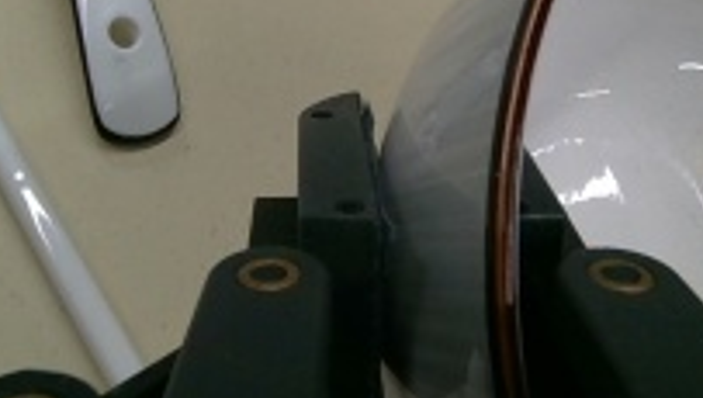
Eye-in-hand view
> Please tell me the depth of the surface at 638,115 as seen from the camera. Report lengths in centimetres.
16.6 centimetres
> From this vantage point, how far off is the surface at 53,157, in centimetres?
13.6 centimetres
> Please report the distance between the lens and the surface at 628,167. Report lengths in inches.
6.5 inches
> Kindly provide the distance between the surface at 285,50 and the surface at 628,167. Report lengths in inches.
3.1 inches
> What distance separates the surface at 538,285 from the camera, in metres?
0.078 metres
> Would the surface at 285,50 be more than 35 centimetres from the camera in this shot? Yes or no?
no
